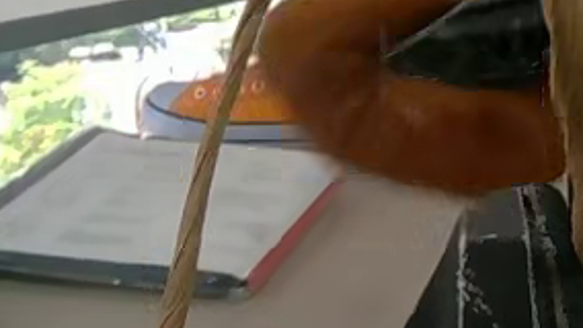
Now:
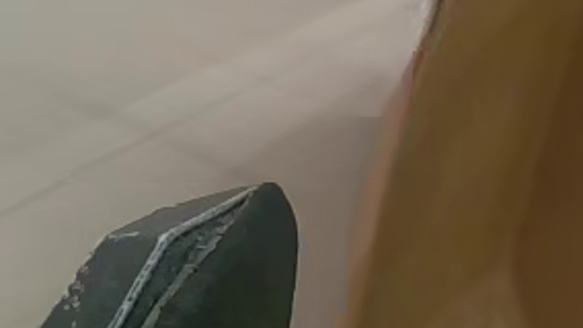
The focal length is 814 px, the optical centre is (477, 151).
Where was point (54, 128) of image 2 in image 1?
out of view
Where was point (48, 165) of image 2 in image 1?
out of view
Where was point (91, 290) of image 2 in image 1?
on the gripper
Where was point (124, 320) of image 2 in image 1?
on the gripper
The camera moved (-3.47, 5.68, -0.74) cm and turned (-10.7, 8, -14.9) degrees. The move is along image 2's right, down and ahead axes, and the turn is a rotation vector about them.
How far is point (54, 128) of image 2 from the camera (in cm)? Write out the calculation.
In image 1: out of view, so can't triangulate
Estimated depth ≈ 30.3 cm
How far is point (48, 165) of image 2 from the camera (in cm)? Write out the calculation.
In image 1: out of view, so can't triangulate
Estimated depth ≈ 28.5 cm
